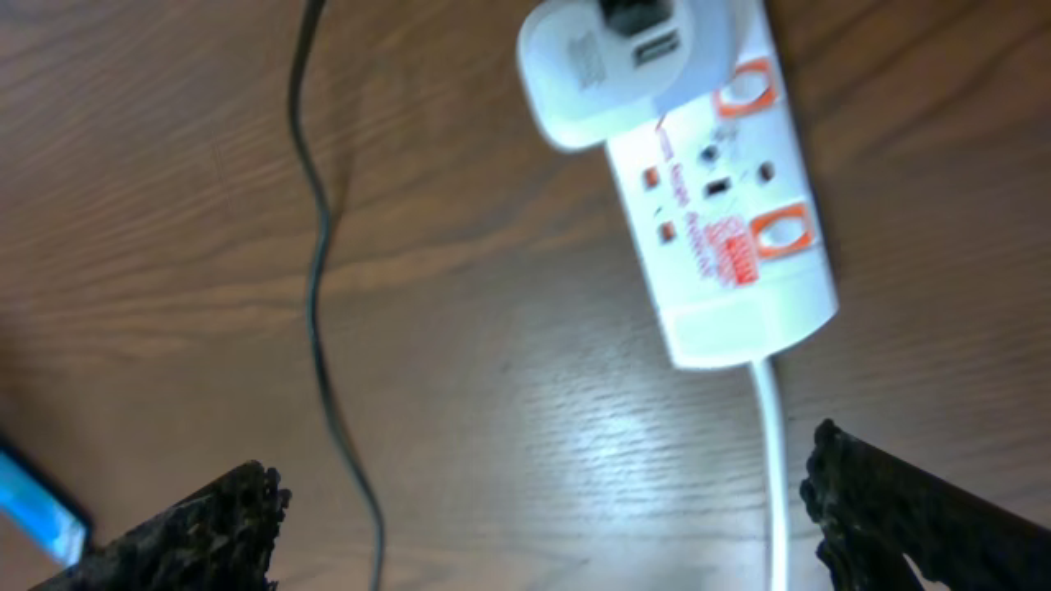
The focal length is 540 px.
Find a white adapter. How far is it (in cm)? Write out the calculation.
Position in the image: (621, 58)
Edges: (521, 75), (729, 75)
Span in pixels = 729 - 521 = 208 px
Actual span: about 6.9 cm
Depth = focal length * actual span / span in pixels = 540 * 6.9 / 208 = 17.9 cm
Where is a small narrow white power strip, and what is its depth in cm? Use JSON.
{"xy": [706, 158], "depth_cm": 19.9}
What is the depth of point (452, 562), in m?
0.336
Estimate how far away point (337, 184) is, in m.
0.289
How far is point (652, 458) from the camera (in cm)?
26.8
